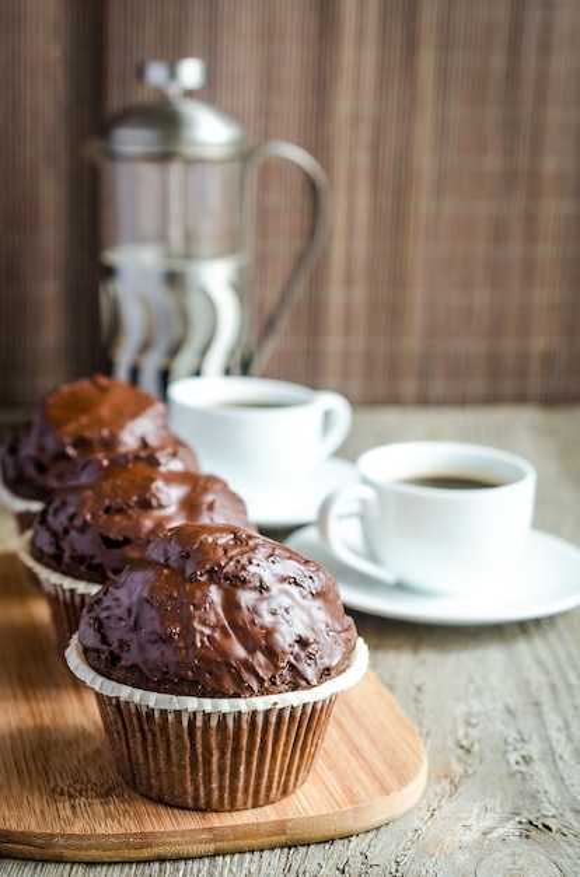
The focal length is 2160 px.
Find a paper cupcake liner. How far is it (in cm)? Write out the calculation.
Location: (215, 737)
Edge pixels: (108, 737), (321, 740)
Span in the image = √((321 − 108)² + (740 − 737)²) = 213 px
True span ≈ 6.4 cm
Depth = focal length × true span / span in the image = 2160 × 6.4 / 213 = 64.9 cm
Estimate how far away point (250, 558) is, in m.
0.650
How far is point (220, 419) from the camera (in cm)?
90.1
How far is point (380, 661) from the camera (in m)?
0.772
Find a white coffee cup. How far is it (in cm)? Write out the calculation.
Location: (433, 514)
Edge pixels: (318, 523), (531, 509)
Span in the image = √((531 − 318)² + (523 − 509)²) = 213 px
True span ≈ 7.9 cm
Depth = focal length × true span / span in the image = 2160 × 7.9 / 213 = 80.1 cm
